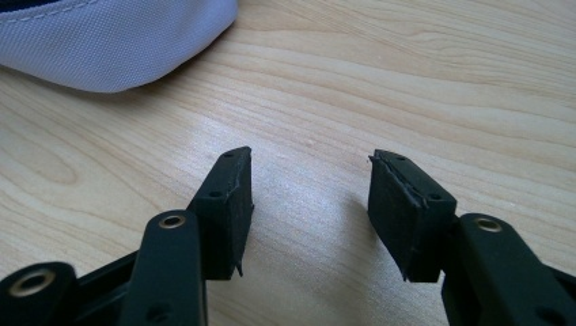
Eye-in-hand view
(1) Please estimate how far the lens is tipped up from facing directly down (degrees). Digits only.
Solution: 30
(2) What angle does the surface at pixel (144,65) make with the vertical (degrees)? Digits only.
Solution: 10
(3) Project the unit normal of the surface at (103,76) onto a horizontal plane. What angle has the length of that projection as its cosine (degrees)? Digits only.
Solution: 1
